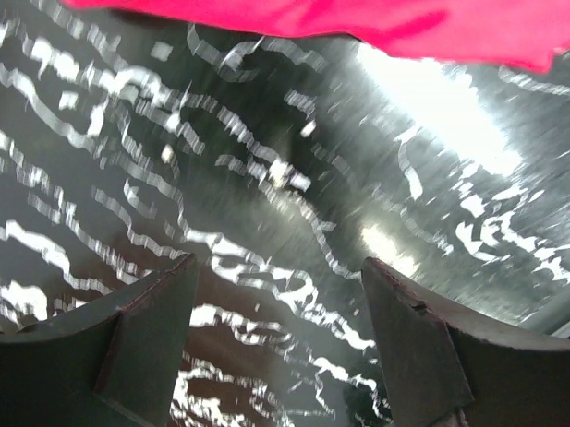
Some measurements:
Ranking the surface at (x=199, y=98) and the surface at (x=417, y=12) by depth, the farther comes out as the surface at (x=199, y=98).
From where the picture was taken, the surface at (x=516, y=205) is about 0.22 m away.
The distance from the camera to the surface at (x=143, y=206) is 0.24 m.
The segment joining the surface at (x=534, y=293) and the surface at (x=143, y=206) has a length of 0.27 m.
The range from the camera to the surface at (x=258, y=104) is 0.21 m.
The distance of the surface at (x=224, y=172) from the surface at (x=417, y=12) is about 0.14 m.
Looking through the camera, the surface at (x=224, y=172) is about 0.23 m away.
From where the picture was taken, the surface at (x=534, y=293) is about 0.24 m away.
